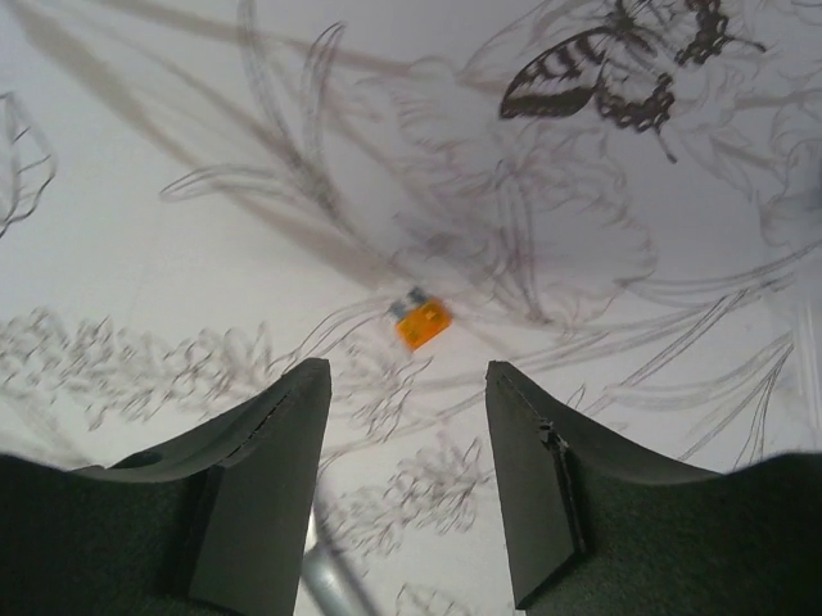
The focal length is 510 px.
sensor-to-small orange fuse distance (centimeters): 19.0
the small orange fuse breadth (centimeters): 1.9
